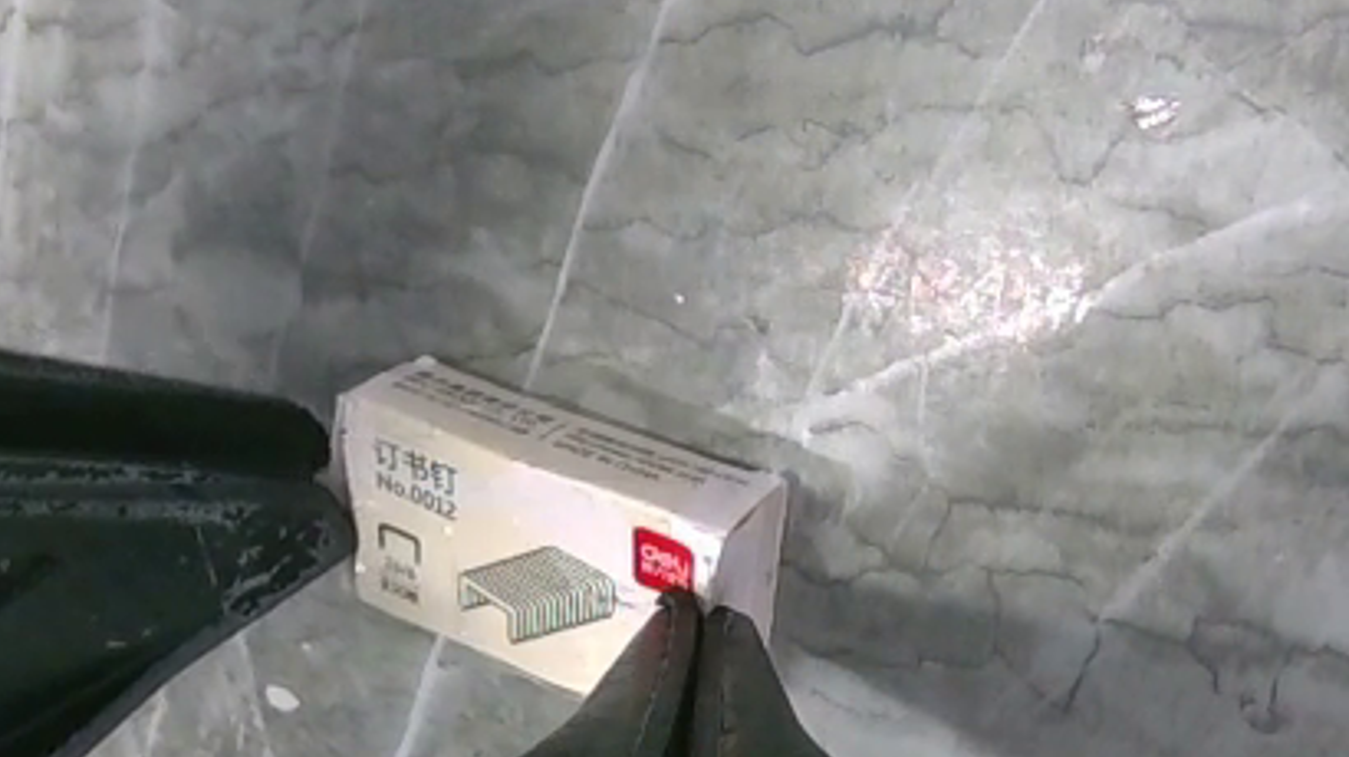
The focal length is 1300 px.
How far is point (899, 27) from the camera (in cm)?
12.5
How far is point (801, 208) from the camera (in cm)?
13.7
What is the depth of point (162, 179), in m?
0.19
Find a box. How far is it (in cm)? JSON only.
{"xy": [531, 528], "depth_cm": 15.3}
